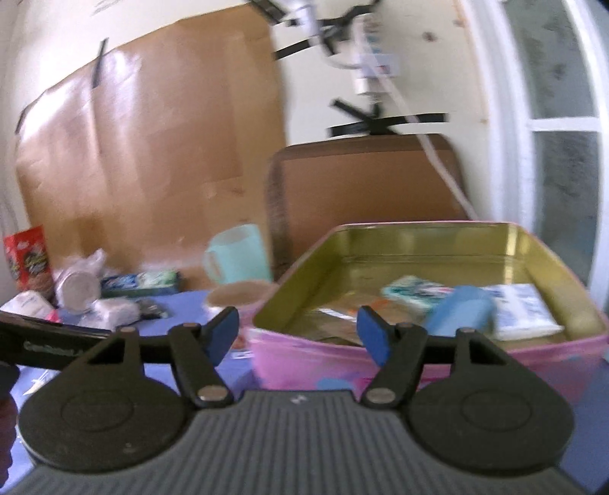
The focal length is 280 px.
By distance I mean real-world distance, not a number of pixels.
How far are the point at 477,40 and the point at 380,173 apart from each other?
39.2 centimetres

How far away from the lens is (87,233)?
51.4 centimetres

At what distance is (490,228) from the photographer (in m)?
0.376

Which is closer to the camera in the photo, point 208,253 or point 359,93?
point 359,93

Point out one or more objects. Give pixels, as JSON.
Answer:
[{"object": "red snack bag", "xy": [29, 259]}, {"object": "teal-patterned pack", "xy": [411, 291]}, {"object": "white pack", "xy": [522, 312]}, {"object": "blue pack", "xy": [461, 316]}]

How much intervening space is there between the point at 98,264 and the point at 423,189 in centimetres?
64.2

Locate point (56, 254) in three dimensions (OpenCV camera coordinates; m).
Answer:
(-0.617, 0.024, 0.529)

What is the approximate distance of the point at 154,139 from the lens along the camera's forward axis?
457mm

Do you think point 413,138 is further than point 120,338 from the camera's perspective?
Yes

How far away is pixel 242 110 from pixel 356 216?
269 mm

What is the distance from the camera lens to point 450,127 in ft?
1.495

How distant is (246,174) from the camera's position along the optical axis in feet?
1.554

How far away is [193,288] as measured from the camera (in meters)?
0.528

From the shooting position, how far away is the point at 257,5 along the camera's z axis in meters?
0.387

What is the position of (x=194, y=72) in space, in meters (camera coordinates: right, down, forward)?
(-0.188, -0.315, 0.422)

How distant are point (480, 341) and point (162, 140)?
54.3 centimetres

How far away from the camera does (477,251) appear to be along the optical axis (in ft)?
1.294

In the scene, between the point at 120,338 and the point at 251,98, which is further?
the point at 251,98
